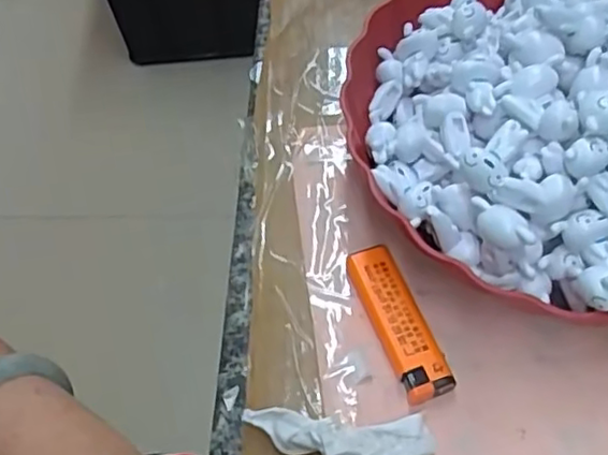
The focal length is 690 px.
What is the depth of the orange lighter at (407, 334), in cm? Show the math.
Opposite edges: (364, 248), (434, 397)
True size ~ 7.9 cm
Size in the image = sqrt((434 - 364)**2 + (397 - 248)**2) = 165 px
Depth = focal length * true size / size in the image = 690 * 7.9 / 165 = 33.0 cm
